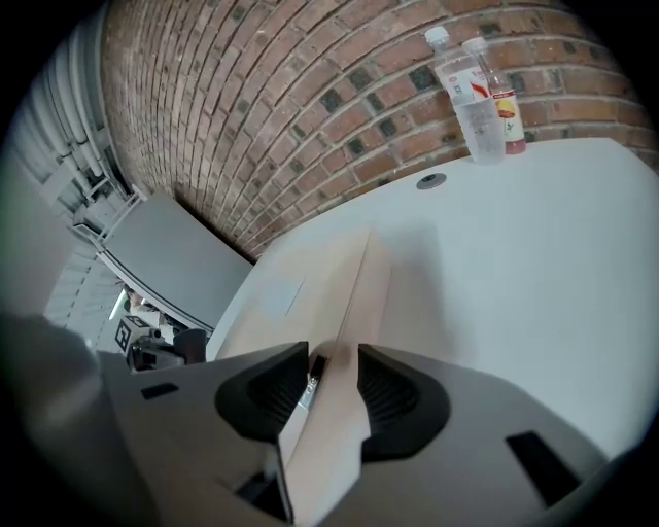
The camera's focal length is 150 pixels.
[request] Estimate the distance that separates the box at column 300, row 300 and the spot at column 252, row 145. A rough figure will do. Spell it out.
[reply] Fifty-two centimetres.
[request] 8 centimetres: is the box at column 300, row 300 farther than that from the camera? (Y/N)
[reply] Y.
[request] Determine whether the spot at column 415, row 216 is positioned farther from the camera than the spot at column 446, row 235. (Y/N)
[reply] Y.
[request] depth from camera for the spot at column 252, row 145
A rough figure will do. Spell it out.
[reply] Thirty-eight centimetres.
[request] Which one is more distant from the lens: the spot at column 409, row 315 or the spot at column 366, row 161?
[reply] The spot at column 366, row 161.
